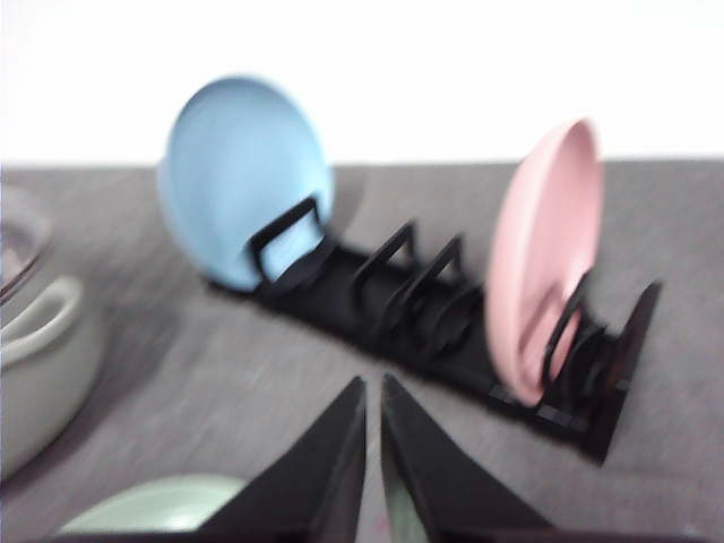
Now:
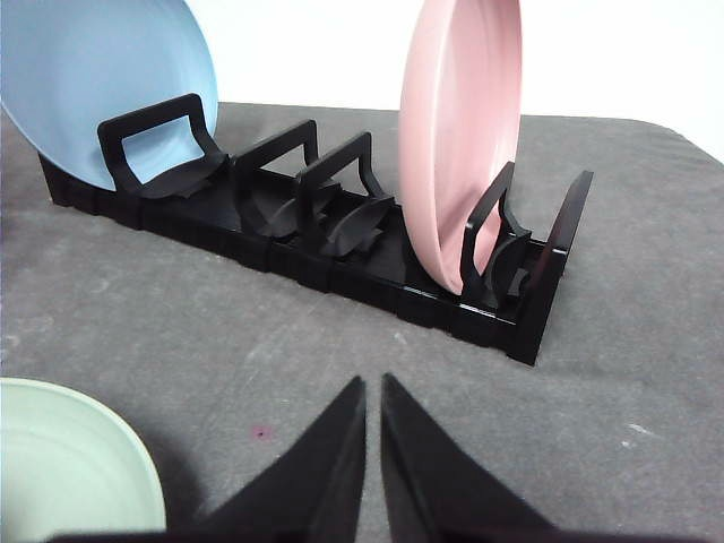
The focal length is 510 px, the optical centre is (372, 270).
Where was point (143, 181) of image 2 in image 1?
[276, 278]
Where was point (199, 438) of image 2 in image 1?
hidden
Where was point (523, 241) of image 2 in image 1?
[597, 339]
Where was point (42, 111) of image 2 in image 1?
[203, 232]
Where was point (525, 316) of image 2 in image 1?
[594, 428]
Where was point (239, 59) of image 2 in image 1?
[340, 127]
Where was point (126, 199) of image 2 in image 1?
[262, 295]
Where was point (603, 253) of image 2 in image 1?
[677, 338]
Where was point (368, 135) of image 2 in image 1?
[459, 239]
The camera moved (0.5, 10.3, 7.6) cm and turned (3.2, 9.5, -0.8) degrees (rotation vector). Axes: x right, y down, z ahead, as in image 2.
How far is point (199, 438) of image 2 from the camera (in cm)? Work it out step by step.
Match in image 1: hidden, so can't triangulate
Estimated depth: about 24.5 cm
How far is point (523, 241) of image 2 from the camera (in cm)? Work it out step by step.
Match in image 1: (597, 339)
Lens distortion: small
With the camera's turn undone = (597, 339) rotated by (-3.2, -9.5, 0.8) degrees = (502, 366)
Parallax in y = 366 - 241 = 125 px
Pixels from centre = 366 - 270 = 96 px
Depth = (focal length * move down - pixels from centre * move ahead) / parallax = (510 * 10.3 - 96 * 7.6) / 125 = (5253 - 729.6) / 125 = 4523.4 / 125 = 36.2 cm
